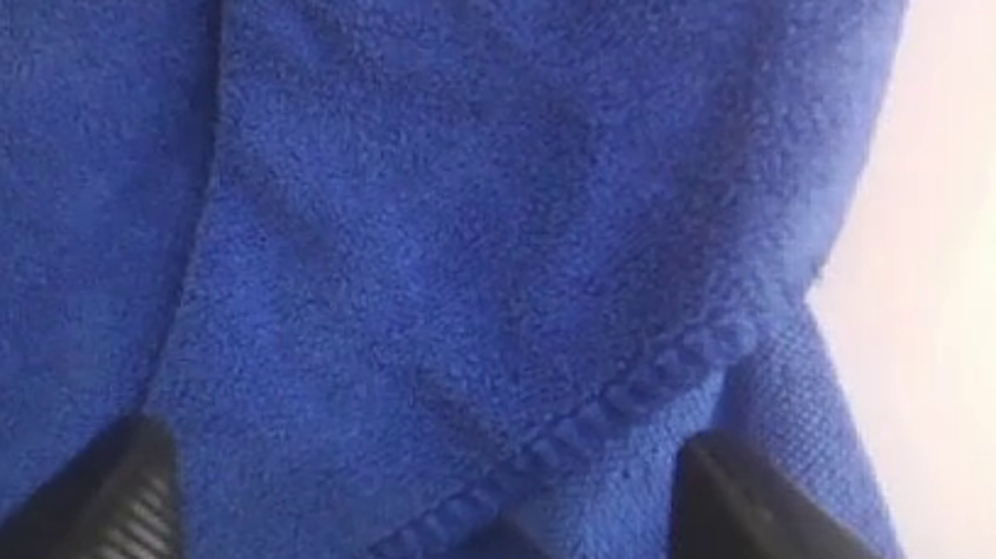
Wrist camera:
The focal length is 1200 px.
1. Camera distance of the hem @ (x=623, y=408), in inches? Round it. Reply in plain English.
Around 6 inches.
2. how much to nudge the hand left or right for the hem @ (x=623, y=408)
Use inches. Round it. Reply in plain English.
It's 1 inch to the right.
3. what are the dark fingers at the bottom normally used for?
gripping and picking things up
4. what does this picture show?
it's a close-up of a fuzzy blue cloth with a stitched edge, with two dark gripper fingers at the bottom.
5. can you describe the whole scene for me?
a piece of soft, fuzzy blue fabric fills most of the view, with a fold running down the left side and a stitched edge crossing the lower right. two dark gripper fingertips poke in from the bottom corners. there's a bright, pale pinkish surface along the right side.
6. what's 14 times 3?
42
